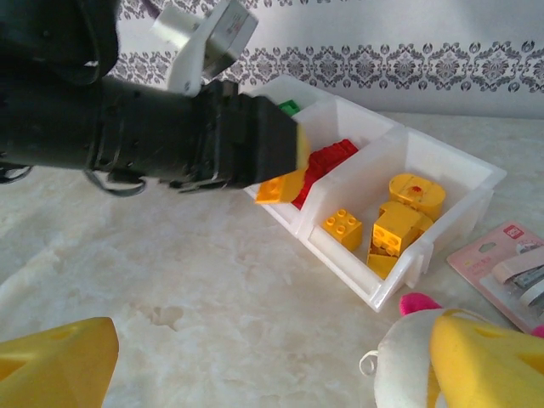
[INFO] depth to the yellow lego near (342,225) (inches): 14
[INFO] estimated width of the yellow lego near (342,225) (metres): 0.03
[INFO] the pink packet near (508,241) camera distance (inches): 14
